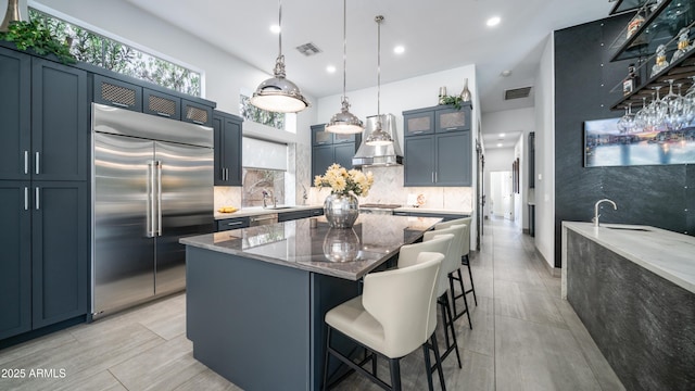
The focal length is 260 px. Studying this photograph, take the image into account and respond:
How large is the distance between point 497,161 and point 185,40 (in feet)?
39.3

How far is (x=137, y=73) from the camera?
345 centimetres

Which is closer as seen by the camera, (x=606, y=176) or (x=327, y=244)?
(x=327, y=244)

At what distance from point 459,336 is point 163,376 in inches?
89.7

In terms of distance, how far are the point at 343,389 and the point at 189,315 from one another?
3.99 ft

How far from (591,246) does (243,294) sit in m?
2.87

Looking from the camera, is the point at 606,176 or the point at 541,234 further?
the point at 541,234

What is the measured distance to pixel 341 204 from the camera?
228cm

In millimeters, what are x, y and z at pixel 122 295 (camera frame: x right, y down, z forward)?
(-2288, 1020, 2627)

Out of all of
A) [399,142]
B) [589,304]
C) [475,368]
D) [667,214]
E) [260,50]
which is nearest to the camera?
[475,368]

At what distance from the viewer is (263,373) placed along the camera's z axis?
151 cm

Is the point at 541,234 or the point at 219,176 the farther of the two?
the point at 541,234

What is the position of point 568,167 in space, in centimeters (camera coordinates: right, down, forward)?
(314, -39, 367)

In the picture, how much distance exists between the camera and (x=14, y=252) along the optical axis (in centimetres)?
206

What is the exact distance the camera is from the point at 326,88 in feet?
19.6

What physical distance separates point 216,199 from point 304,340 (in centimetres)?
353

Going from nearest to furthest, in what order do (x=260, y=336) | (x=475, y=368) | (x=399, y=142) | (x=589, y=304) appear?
(x=260, y=336) < (x=475, y=368) < (x=589, y=304) < (x=399, y=142)

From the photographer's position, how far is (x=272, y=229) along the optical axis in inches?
93.6

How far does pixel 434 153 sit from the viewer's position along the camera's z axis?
4.89 meters

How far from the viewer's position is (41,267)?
2.19 m

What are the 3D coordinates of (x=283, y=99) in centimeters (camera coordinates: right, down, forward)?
(-56, -85, 229)

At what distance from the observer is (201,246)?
67.0 inches

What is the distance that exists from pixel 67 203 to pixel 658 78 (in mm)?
4782
